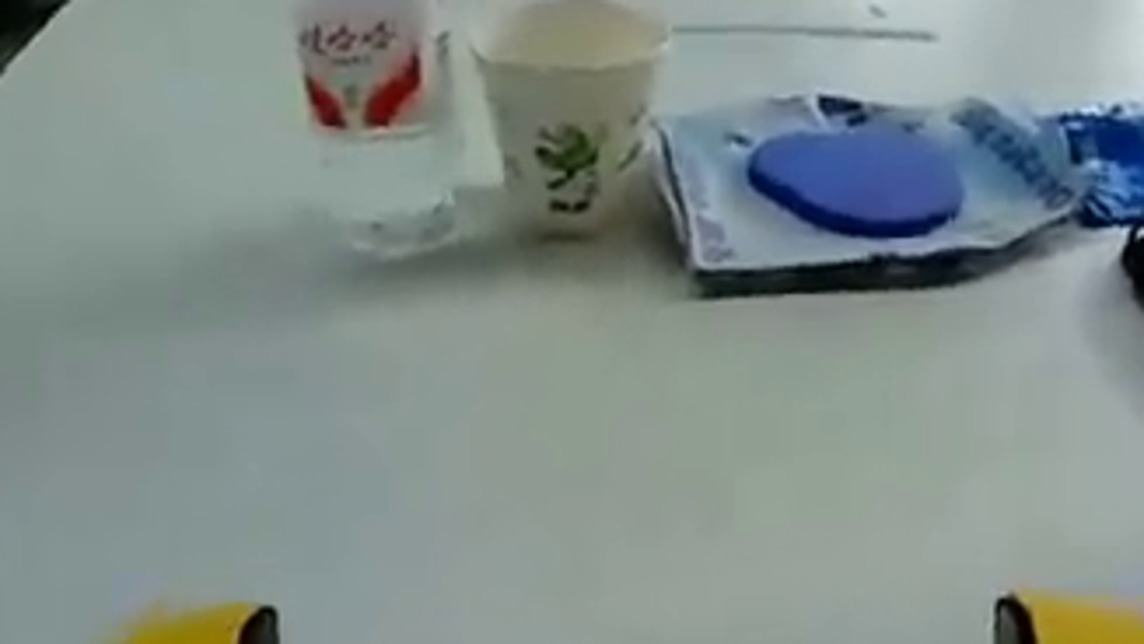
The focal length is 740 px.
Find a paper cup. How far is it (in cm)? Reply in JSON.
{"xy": [572, 110], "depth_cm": 25.4}
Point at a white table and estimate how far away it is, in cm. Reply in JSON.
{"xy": [652, 505], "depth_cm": 21.7}
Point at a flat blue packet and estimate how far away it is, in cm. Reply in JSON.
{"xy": [862, 183], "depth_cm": 32.4}
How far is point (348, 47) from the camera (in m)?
0.217
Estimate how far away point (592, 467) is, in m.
0.226
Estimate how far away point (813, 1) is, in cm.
51.4
